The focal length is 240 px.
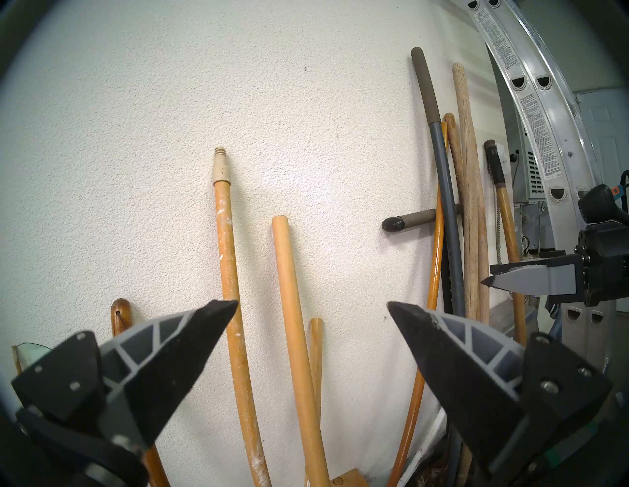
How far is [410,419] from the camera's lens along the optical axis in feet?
1.566

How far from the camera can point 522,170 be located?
3.427ft

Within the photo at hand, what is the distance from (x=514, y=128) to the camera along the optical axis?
3.341 feet

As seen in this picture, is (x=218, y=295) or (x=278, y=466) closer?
(x=218, y=295)

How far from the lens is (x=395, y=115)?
0.587 meters

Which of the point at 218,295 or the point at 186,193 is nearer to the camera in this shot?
the point at 186,193

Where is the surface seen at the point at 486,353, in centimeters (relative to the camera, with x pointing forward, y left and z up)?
(6.8, -5.6, -3.6)

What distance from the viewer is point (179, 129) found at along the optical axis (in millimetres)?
377

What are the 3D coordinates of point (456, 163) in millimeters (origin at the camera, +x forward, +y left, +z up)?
(600, -384, 210)

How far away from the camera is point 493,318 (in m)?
0.769

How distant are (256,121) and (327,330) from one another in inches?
17.94

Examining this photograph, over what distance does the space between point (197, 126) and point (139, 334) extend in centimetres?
42.2

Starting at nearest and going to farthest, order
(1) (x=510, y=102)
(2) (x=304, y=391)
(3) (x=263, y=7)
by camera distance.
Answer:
(2) (x=304, y=391) → (3) (x=263, y=7) → (1) (x=510, y=102)

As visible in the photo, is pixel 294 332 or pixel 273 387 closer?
pixel 294 332

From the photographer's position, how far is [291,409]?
493 millimetres

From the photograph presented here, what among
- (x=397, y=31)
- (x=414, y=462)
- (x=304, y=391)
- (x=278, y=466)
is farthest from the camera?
(x=397, y=31)

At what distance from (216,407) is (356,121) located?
67.6 centimetres

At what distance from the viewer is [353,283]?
0.551 metres

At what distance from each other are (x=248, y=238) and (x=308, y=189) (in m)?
0.159

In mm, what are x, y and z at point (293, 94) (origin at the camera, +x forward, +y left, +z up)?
(464, 39, 302)

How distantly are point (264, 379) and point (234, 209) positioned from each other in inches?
13.49

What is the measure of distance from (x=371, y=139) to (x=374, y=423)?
75.5 cm

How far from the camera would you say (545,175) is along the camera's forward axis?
0.486 m
